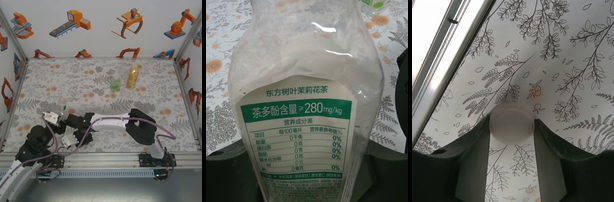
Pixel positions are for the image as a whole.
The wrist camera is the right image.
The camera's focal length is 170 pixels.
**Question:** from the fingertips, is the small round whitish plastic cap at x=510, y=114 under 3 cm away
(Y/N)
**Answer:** Y

